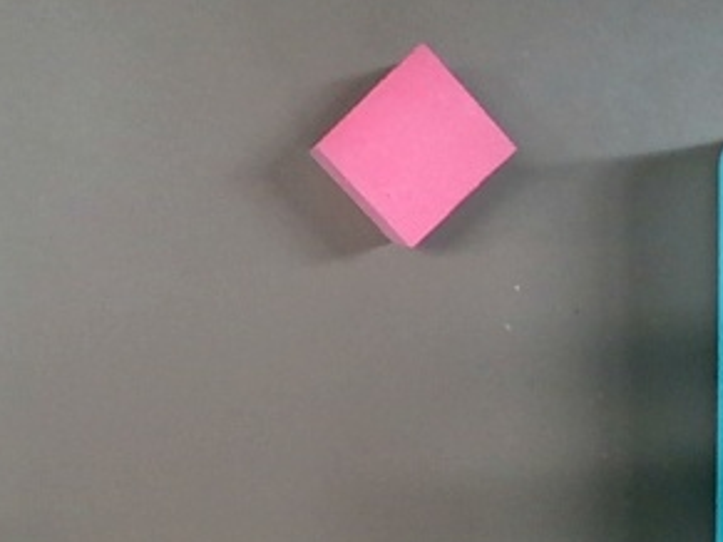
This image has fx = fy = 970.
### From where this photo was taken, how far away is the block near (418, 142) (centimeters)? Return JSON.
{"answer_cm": 40.5}

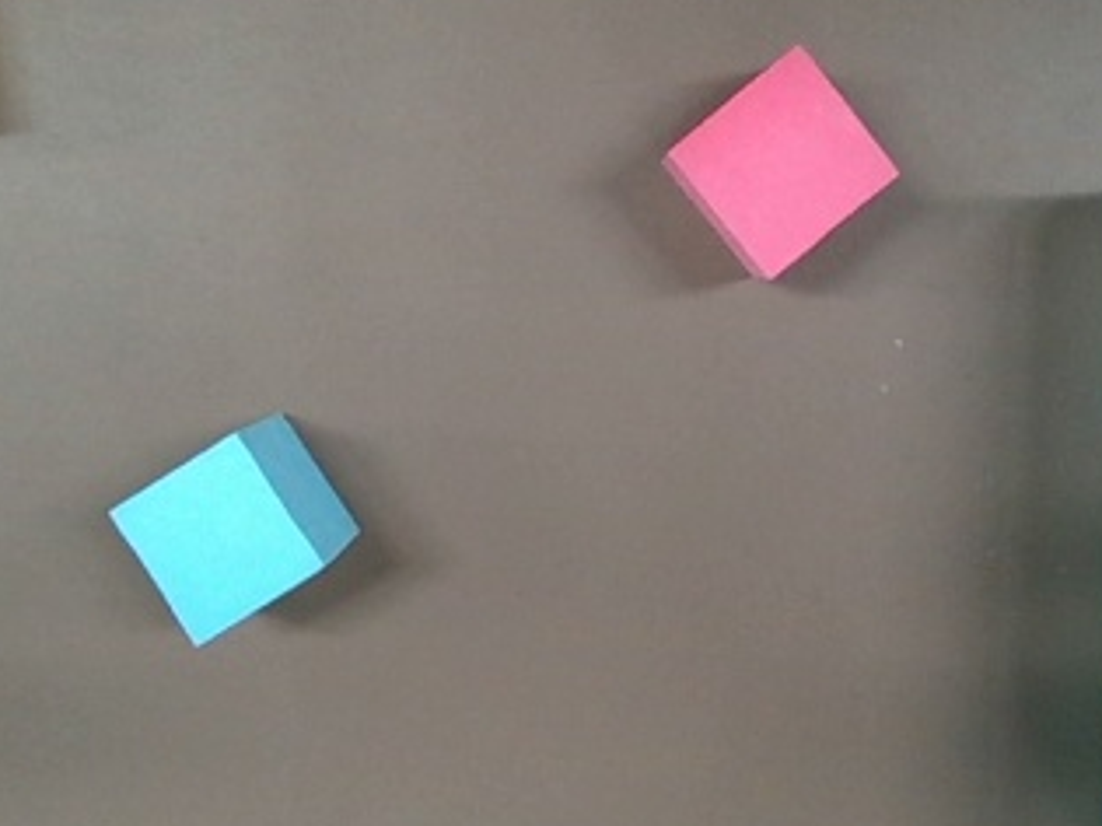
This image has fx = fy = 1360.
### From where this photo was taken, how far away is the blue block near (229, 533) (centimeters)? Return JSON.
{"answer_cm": 49.7}

